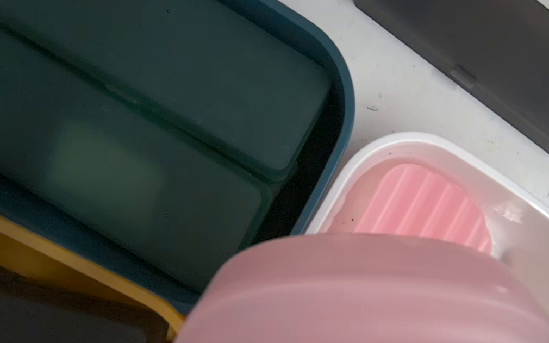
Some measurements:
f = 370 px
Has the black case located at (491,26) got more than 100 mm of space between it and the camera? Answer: yes
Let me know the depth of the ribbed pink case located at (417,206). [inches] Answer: 8.3 in
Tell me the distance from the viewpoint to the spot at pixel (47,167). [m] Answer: 0.238 m
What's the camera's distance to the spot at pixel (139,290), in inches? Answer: 7.9 in
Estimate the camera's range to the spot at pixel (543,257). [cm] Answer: 19.8 cm
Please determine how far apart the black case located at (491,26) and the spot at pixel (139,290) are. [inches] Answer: 10.4 in
